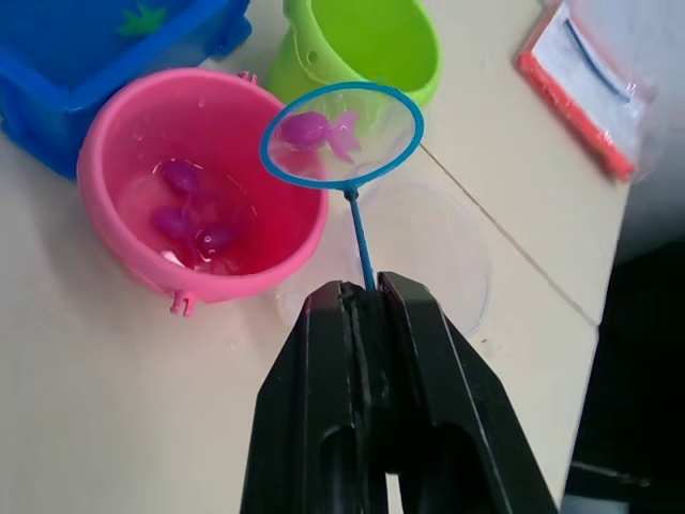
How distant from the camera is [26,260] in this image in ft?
0.688

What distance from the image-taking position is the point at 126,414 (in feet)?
0.706

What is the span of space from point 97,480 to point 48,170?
0.162 meters

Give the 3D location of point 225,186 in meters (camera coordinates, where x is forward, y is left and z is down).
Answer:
(0.253, 0.071, -0.040)

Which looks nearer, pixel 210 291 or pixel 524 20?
pixel 210 291

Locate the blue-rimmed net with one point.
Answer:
(343, 133)

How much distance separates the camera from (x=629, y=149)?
554mm

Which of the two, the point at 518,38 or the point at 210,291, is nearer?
the point at 210,291

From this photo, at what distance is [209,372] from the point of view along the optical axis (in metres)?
0.239

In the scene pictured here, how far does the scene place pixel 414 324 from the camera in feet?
0.223

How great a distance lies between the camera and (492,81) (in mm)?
457

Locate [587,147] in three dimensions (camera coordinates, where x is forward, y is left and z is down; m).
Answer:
(0.525, -0.309, -0.134)

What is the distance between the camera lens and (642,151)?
0.578m

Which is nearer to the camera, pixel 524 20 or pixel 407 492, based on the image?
pixel 407 492

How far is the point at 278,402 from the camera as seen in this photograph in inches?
2.42

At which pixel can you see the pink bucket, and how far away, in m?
(119,150), 0.200 m

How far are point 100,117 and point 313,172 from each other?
9.1 centimetres

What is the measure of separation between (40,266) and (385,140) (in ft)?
0.606

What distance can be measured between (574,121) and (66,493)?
1.970 feet
